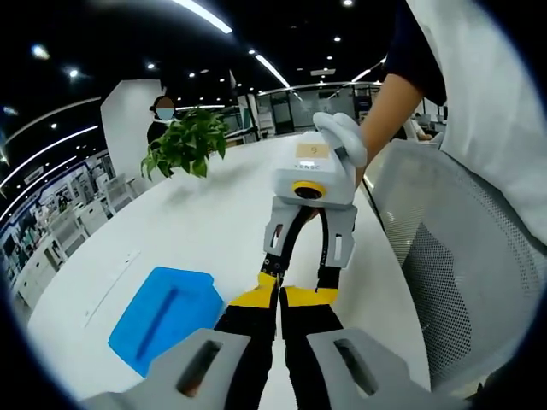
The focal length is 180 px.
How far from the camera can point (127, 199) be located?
6.916ft

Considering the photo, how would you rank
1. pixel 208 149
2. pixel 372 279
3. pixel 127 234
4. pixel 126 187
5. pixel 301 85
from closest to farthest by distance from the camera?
pixel 372 279, pixel 127 234, pixel 208 149, pixel 126 187, pixel 301 85

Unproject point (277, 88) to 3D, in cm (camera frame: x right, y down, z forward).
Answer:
(0.4, -375.0, 492.2)

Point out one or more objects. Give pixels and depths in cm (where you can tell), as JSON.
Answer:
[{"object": "grey mesh chair", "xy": [444, 255]}, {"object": "leafy green plant", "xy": [187, 142], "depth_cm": 55.5}]

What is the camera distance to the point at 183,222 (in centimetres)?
47.8

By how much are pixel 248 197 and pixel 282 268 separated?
1.255 feet

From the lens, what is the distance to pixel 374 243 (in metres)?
0.275

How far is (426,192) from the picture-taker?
9.56 inches

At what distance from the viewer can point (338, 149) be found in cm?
13.5

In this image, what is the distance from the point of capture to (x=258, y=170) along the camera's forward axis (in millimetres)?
796

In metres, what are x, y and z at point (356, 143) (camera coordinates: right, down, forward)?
(0.062, -0.049, 0.126)

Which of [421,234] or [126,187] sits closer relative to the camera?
[421,234]

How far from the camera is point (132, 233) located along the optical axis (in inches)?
18.58

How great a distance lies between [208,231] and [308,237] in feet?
0.773

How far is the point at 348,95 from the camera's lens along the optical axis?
15.752 feet

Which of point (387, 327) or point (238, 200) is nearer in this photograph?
point (387, 327)

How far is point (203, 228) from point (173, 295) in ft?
0.688

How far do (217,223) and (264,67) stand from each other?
197.93 inches
